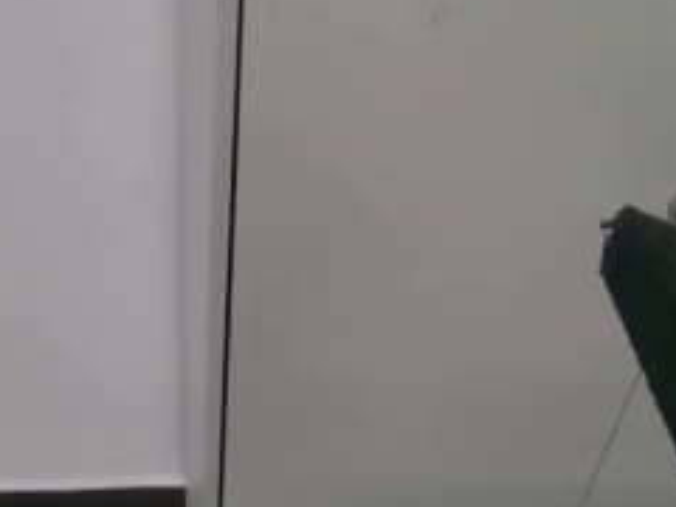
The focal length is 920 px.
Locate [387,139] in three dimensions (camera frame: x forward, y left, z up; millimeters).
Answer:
(400, -19, 49)

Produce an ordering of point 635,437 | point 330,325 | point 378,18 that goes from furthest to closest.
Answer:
point 635,437 → point 330,325 → point 378,18

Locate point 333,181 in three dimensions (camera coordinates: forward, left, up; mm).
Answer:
(406, 4, 31)

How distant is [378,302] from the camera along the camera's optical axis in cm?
45.7

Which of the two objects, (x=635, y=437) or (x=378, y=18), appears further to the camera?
(x=635, y=437)

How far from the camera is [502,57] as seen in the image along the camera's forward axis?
38.9 cm

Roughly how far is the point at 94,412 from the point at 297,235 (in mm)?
472

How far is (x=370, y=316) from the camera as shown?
0.46 meters

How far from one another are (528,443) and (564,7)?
0.885 ft

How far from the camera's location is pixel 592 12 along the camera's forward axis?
38.7 cm

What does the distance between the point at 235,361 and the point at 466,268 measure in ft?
0.40

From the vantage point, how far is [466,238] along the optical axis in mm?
443

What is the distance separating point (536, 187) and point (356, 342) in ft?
0.38

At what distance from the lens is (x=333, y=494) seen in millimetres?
549

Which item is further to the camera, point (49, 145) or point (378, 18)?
point (49, 145)

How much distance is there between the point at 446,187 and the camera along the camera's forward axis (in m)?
0.42

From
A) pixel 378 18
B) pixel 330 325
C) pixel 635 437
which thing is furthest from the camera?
pixel 635 437

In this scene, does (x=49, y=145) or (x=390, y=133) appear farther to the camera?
(x=49, y=145)

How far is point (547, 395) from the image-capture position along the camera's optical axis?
528 millimetres

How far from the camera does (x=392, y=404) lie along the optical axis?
0.51 metres

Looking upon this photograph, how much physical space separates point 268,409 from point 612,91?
0.749 feet

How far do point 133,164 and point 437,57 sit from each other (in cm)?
34.9

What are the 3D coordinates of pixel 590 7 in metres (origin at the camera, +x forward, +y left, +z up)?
(0.385, -0.098, 0.098)
